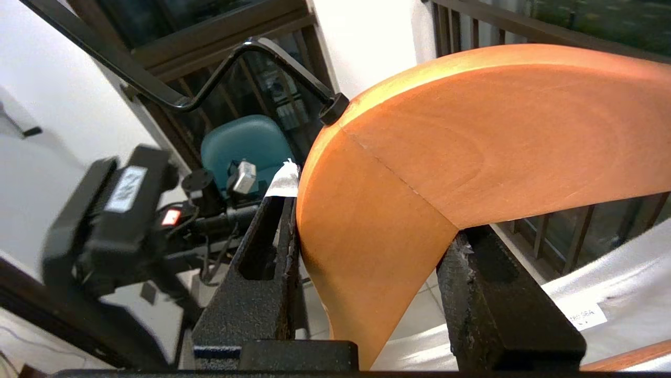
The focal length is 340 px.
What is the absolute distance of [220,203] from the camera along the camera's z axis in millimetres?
618

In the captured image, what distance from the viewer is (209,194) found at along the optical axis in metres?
0.59

